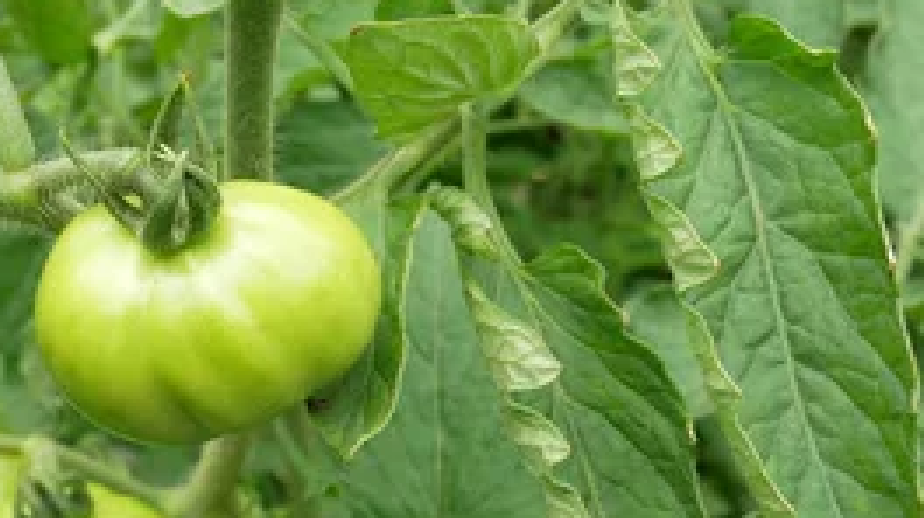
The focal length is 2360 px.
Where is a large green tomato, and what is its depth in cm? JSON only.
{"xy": [208, 316], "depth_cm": 39.1}
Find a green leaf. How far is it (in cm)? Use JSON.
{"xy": [789, 306], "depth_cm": 39.7}
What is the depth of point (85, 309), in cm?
40.0
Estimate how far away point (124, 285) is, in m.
0.397
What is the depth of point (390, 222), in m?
0.438
